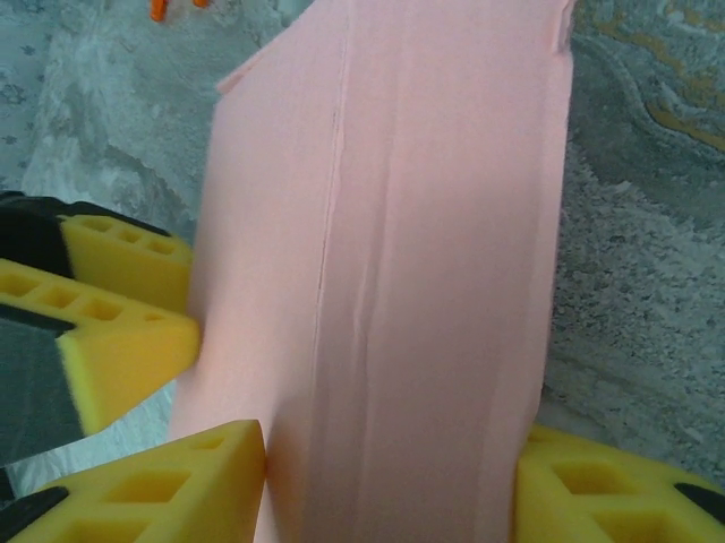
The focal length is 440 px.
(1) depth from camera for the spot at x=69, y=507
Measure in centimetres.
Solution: approximately 6.0 centimetres
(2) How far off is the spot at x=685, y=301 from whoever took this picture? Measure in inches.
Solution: approximately 3.9 inches
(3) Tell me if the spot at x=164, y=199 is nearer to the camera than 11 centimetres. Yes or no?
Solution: no
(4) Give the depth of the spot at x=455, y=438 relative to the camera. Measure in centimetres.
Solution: approximately 7.3 centimetres
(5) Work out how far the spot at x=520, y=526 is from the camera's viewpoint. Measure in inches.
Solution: approximately 2.7 inches
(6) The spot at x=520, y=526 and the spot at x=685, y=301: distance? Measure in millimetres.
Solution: approximately 65 millimetres
